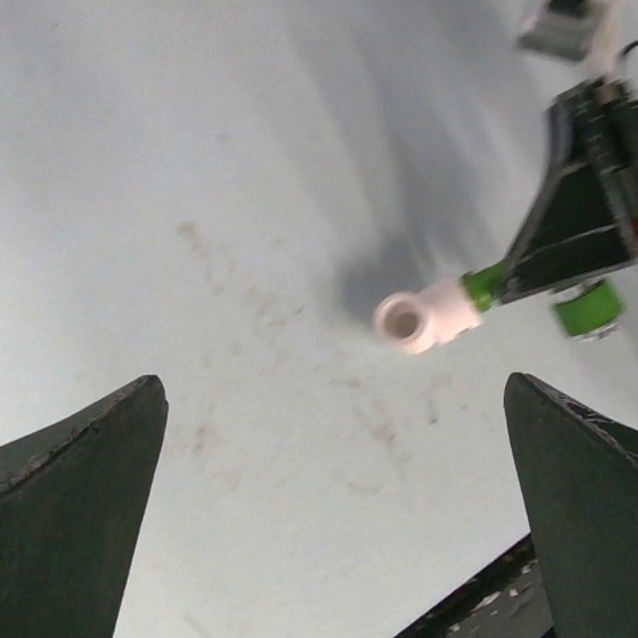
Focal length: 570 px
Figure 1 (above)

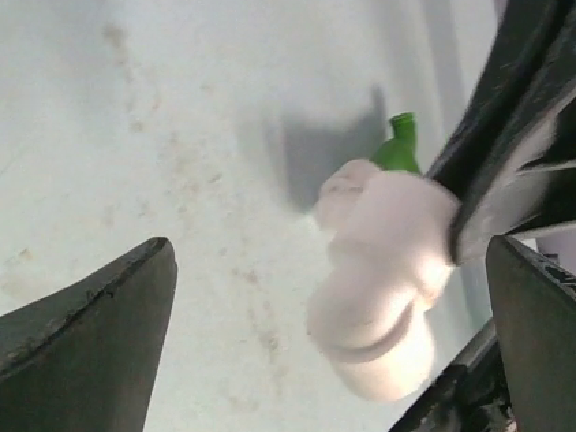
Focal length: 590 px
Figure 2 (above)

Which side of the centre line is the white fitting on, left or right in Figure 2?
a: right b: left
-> a
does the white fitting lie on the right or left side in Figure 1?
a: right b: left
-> a
